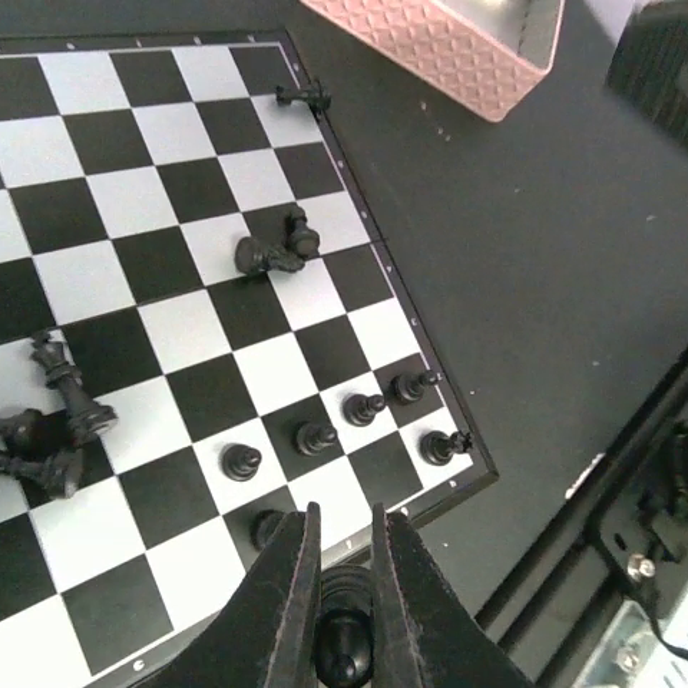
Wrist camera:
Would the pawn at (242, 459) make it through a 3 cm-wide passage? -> Yes
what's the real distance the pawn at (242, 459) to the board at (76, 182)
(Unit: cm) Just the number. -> 14.1
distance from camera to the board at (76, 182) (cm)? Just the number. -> 24.4
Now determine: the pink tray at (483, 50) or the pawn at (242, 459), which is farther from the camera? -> pink tray
